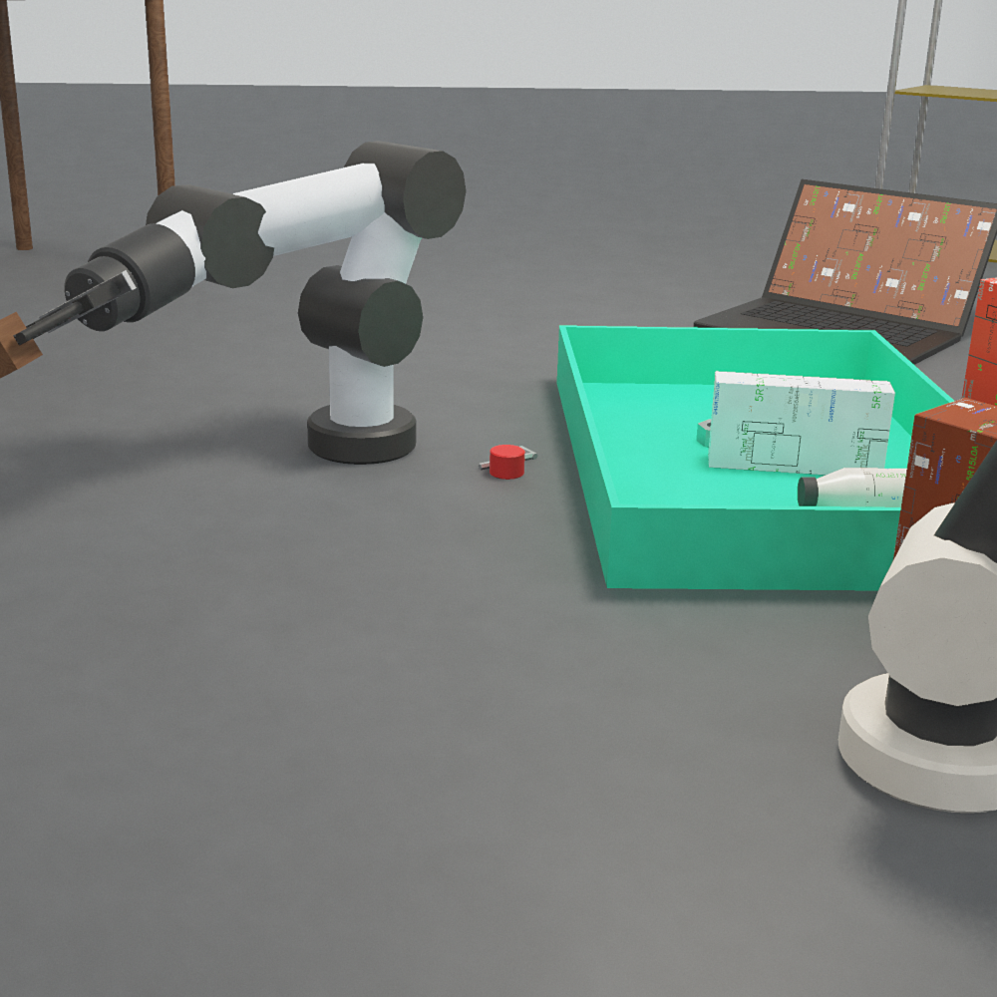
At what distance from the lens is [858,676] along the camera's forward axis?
1022 mm

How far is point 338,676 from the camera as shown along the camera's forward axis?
100.2 centimetres

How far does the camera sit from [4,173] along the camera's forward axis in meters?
3.160

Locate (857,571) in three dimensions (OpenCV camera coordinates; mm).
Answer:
(309, 63, 1156)

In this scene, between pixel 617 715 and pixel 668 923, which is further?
pixel 617 715

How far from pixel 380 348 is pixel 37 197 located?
1.788 metres

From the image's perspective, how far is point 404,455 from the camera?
4.718 ft

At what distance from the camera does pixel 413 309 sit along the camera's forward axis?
1402 millimetres

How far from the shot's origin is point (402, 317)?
1.393 meters

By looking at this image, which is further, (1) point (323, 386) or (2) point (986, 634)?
(1) point (323, 386)

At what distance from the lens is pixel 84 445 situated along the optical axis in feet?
4.767

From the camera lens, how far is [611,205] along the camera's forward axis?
2.960m

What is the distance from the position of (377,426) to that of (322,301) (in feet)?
0.469

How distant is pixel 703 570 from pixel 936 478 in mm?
223

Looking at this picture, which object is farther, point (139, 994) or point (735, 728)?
point (735, 728)

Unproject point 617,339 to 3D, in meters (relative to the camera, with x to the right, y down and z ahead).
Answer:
(0.149, -0.199, 1.684)

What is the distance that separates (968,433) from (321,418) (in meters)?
0.711
